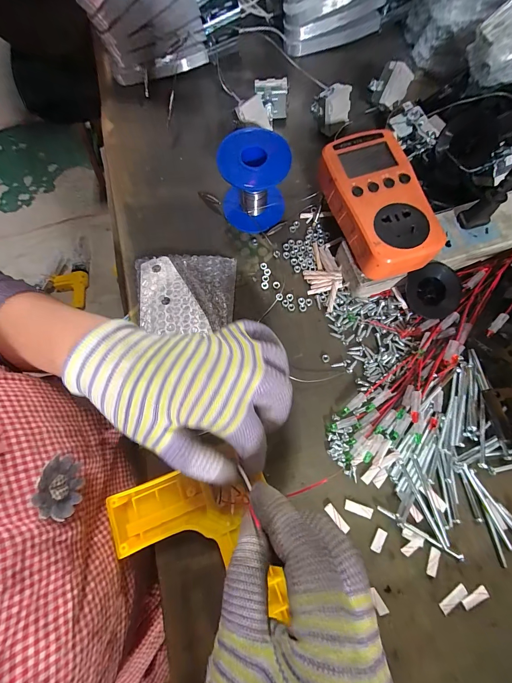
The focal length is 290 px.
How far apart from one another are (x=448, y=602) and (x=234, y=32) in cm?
61.0

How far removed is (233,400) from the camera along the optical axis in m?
0.170

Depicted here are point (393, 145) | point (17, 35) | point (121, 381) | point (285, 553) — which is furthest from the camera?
point (17, 35)

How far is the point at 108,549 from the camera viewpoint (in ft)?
0.660

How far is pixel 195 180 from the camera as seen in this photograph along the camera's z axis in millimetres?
322

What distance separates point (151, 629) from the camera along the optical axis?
296 mm

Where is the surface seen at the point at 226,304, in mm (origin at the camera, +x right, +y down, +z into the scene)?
(-27, -34, 267)

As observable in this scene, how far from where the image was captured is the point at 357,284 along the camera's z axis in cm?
25.6

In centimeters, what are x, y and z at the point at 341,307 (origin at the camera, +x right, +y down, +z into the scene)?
(8.3, -3.3, 27.6)

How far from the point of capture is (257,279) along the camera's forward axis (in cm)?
29.0

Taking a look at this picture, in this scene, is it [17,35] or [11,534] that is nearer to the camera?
[11,534]

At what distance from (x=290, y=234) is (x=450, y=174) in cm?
17.1

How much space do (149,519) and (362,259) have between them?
0.905 feet

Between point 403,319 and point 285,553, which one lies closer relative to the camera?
point 285,553

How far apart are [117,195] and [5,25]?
2.320 feet

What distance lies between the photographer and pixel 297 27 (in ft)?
1.146

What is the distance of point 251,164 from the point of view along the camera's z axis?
25.5cm

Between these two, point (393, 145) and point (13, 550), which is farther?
point (393, 145)

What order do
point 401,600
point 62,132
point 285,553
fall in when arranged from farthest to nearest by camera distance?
point 62,132, point 401,600, point 285,553

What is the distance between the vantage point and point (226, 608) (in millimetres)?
141

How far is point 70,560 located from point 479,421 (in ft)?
1.045

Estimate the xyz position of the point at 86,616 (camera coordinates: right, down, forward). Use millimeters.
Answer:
(-96, 156, 162)

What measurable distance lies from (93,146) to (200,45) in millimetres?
1170
